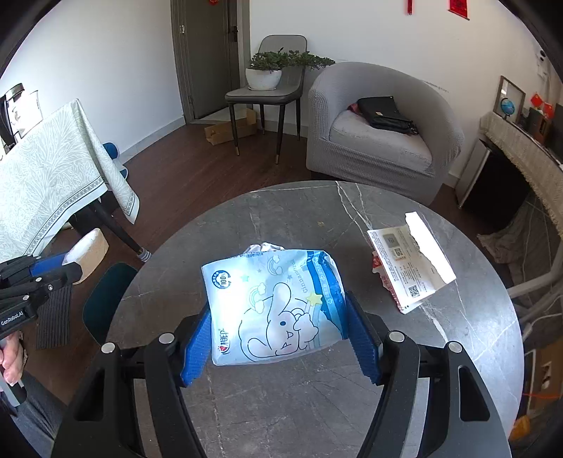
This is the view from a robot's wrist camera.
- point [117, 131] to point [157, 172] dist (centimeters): 69
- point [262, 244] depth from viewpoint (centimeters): 22
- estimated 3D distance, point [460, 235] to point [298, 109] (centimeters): 140
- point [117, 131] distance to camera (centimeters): 129
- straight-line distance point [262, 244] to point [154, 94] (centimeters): 214
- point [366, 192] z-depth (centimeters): 28
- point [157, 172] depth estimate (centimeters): 129
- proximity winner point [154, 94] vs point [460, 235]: point [460, 235]
